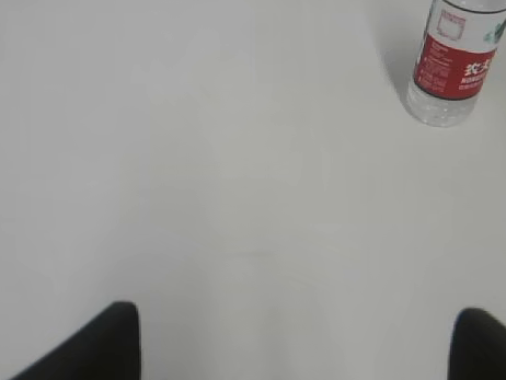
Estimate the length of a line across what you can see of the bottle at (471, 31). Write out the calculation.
True span ≈ 5.8 cm
Edges: (427, 18), (499, 40)
Apparent span = √((499 − 427)² + (40 − 18)²) = 75 px
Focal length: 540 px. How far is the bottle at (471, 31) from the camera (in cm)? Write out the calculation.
Distance = focal length × true span / apparent span = 540 × 5.8 / 75 = 41.8 cm
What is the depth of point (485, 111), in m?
0.509
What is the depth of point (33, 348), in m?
0.346
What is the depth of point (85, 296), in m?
0.371
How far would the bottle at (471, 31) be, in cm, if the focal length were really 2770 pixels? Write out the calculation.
Distance = focal length × true span / apparent span = 2770 × 5.8 / 75 = 214.2 cm
